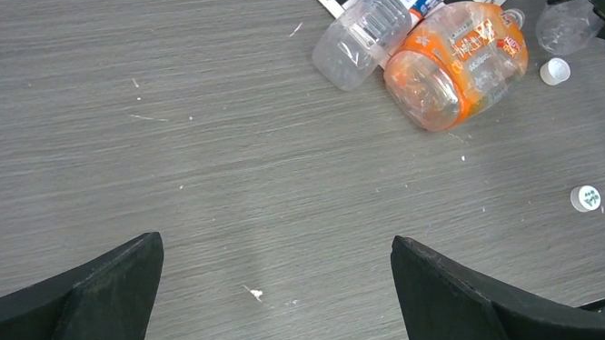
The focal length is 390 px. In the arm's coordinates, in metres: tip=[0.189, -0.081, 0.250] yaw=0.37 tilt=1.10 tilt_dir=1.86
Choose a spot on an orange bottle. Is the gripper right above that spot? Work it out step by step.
Orange bottle: at (457, 63)
Spot straight below the gripper: (238, 265)
Offset right in the picture ≈ 0.215 m
Offset up in the picture ≈ 0.201 m
Picture right, in the arm's axes = (cos(yaw), sin(yaw)) = (cos(0.37), sin(0.37)) = (0.932, 0.362)
Picture up, in the arm's axes = (-sin(yaw), cos(yaw)) = (-0.362, 0.932)
Move = offset right × picture right + offset up × picture up = 0.215 × (0.932, 0.362) + 0.201 × (-0.362, 0.932) = (0.128, 0.265) m
Target = tip + move = (0.189, -0.081) + (0.128, 0.265) = (0.317, 0.184) m
Distance to move = √(0.128² + 0.265²) = 0.294 m
Lined up (within 0.02 m)? 0.294 ≥ 0.02, so no
